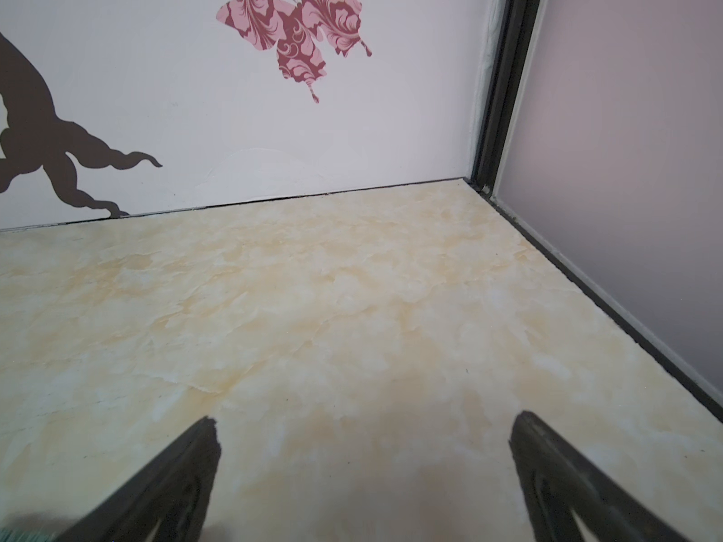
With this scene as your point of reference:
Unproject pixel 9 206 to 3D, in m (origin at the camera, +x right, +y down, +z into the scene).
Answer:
(-0.470, -0.081, 0.407)

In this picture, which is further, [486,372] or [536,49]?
[536,49]

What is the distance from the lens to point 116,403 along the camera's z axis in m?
0.213

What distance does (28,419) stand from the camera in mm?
206

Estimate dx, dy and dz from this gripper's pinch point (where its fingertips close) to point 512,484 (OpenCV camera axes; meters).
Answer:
(0.083, 0.063, 0.075)

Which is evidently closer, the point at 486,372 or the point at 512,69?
the point at 486,372

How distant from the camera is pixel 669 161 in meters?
0.257

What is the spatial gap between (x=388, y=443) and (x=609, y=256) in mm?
304

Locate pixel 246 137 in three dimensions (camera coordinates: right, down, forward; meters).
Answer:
(-0.163, -0.177, 0.426)

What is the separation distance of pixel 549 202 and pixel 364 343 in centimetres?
31.7

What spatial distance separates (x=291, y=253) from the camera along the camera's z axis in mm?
335

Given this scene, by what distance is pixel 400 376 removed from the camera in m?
0.221

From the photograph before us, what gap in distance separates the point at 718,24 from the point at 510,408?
11.82 inches

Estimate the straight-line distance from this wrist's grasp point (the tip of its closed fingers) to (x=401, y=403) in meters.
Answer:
0.119

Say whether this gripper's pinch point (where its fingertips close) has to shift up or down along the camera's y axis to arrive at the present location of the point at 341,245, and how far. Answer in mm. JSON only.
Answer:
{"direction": "up", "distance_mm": 74}

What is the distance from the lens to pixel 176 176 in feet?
1.418

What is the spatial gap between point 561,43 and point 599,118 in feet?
0.340

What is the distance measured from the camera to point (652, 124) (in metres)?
0.264

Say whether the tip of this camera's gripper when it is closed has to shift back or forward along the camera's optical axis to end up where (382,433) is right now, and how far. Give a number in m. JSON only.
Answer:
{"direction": "forward", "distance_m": 0.097}

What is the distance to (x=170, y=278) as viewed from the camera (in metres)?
0.309

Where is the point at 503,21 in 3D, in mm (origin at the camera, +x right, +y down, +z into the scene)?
(193, -317, 398)

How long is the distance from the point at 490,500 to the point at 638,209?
0.287 metres

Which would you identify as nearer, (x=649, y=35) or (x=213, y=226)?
(x=649, y=35)

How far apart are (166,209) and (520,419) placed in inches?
19.79

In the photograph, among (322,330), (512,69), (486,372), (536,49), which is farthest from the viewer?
(512,69)

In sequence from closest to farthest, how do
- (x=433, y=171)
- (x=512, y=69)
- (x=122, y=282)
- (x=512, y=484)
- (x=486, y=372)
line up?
1. (x=512, y=484)
2. (x=486, y=372)
3. (x=122, y=282)
4. (x=512, y=69)
5. (x=433, y=171)

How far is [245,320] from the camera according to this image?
0.264 m
